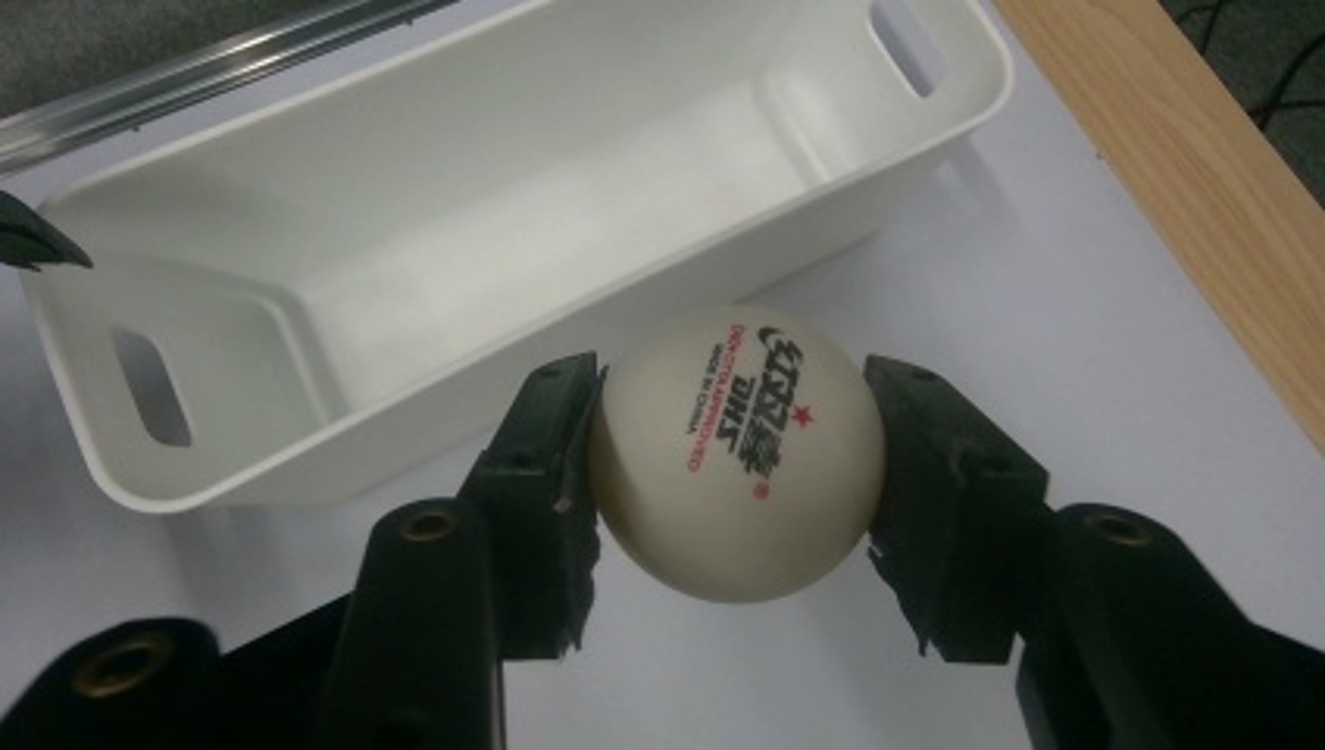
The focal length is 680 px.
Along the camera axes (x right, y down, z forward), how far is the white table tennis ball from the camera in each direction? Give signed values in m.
[0.010, 0.006, 0.084]
